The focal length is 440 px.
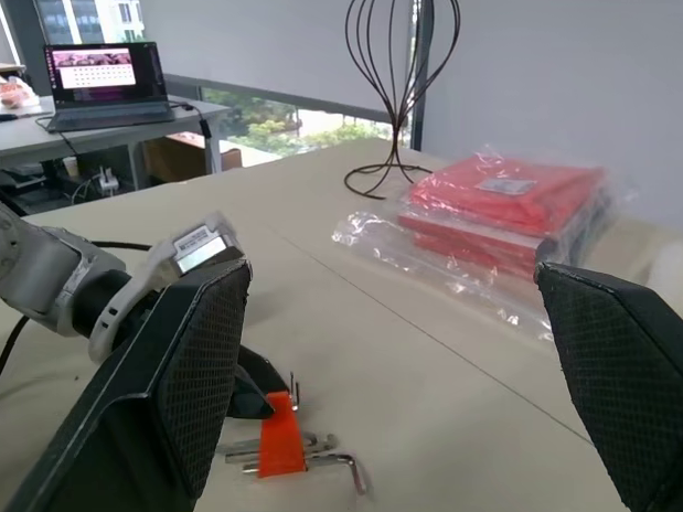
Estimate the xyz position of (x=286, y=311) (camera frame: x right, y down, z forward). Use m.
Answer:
(-0.051, 0.051, 0.399)

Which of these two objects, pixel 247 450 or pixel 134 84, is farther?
pixel 134 84

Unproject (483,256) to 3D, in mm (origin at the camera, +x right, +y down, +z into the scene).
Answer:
(136, 0, 419)

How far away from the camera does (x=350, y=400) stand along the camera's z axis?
0.301 meters

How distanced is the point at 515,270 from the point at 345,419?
0.738 feet

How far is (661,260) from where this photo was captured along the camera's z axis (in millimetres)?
434

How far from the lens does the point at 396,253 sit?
17.90 inches

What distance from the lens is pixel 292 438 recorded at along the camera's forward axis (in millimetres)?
265

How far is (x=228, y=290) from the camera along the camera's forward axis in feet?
0.289

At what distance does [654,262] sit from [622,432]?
17.54 inches

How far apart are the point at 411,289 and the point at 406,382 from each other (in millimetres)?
118

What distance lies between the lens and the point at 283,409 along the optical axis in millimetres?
279

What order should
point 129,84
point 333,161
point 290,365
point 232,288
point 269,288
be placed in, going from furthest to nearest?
point 129,84, point 333,161, point 269,288, point 290,365, point 232,288

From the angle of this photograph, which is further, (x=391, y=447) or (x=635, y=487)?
(x=391, y=447)

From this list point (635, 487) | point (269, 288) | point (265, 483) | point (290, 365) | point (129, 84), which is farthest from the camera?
point (129, 84)

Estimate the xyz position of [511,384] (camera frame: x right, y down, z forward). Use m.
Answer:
(0.120, 0.091, 0.309)

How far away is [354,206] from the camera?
60.7 centimetres

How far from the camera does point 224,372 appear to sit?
8.1 centimetres

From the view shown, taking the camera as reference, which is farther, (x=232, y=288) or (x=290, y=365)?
(x=290, y=365)

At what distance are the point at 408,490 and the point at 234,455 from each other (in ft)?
0.347

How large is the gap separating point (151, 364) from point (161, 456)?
0.044ft

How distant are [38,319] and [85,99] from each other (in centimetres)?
111.3

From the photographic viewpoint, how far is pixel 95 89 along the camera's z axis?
3.808 feet
